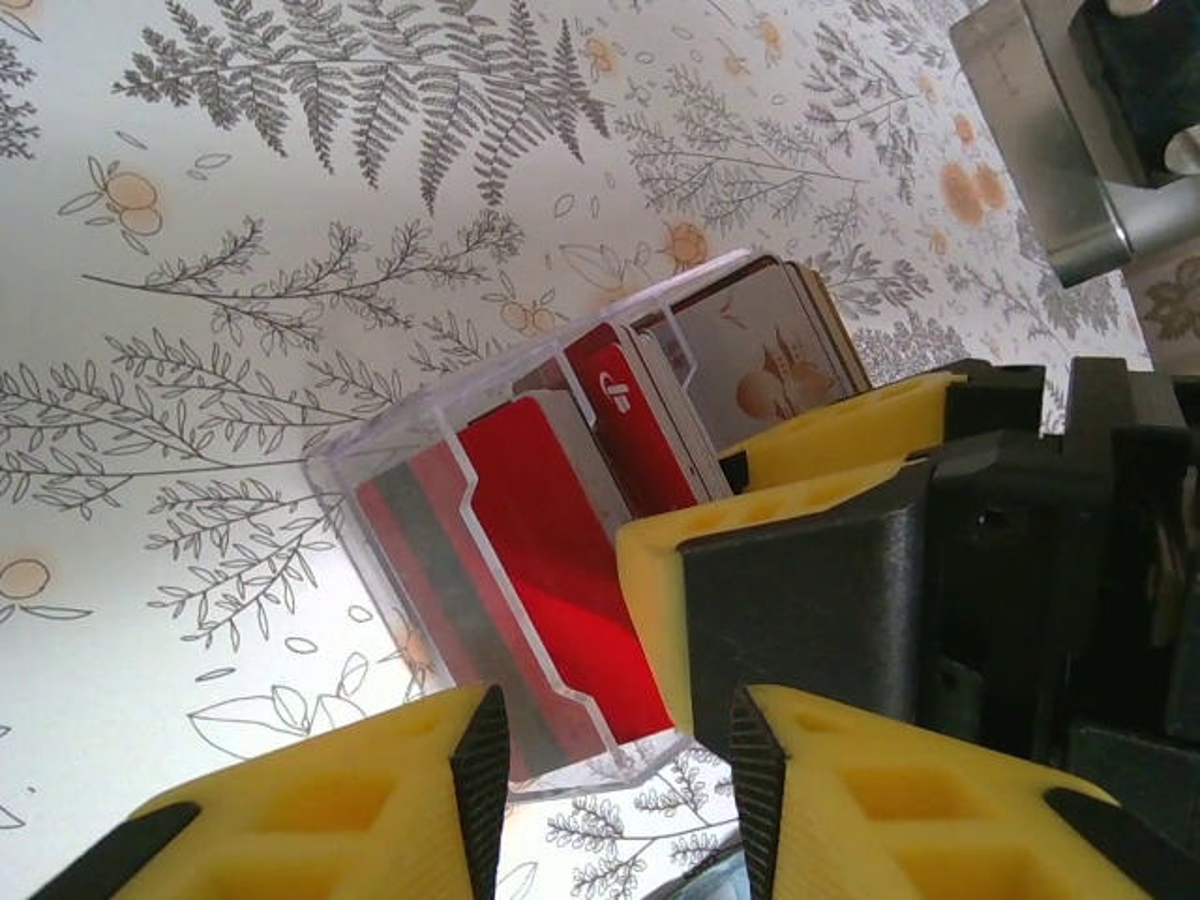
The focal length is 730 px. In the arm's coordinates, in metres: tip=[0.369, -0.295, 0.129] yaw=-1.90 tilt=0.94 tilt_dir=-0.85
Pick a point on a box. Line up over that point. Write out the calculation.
Box: at (404, 497)
Where the gripper would land: (366, 710)
Offset right in the picture ≈ -0.003 m
Offset up in the picture ≈ 0.048 m
Picture right, in the arm's axes = (cos(yaw), sin(yaw)) = (cos(-1.90), sin(-1.90)) = (-0.323, -0.946)
Picture up, in the arm's axes = (-sin(yaw), cos(yaw)) = (0.946, -0.323)
Move = offset right × picture right + offset up × picture up = -0.003 × (-0.323, -0.946) + 0.048 × (0.946, -0.323) = (0.046, -0.013) m
Target = tip + move = (0.369, -0.295) + (0.046, -0.013) = (0.415, -0.308) m
Length of the move = √(0.046² + (-0.013)²) = 0.048 m
Already lined up (within 0.02 m)? 0.048 ≥ 0.02, so no
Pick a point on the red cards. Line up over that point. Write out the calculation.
Red cards: at (563, 544)
Where the gripper would land: (366, 710)
Offset right in the picture ≈ 0.022 m
Offset up in the picture ≈ 0.034 m
Picture right, in the arm's axes = (cos(yaw), sin(yaw)) = (cos(-1.90), sin(-1.90)) = (-0.323, -0.946)
Picture up, in the arm's axes = (-sin(yaw), cos(yaw)) = (0.946, -0.323)
Move = offset right × picture right + offset up × picture up = 0.022 × (-0.323, -0.946) + 0.034 × (0.946, -0.323) = (0.025, -0.032) m
Target = tip + move = (0.369, -0.295) + (0.025, -0.032) = (0.394, -0.327) m
Length of the move = √(0.025² + (-0.032)²) = 0.041 m
Already lined up (within 0.02 m)? 0.041 ≥ 0.02, so no
